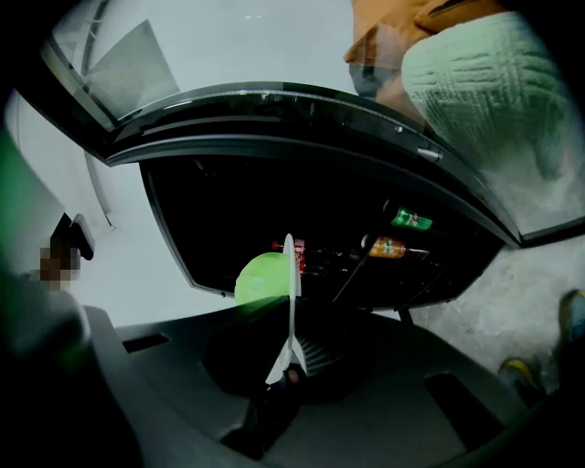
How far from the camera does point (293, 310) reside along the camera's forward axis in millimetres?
100

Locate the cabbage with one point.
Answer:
(258, 278)
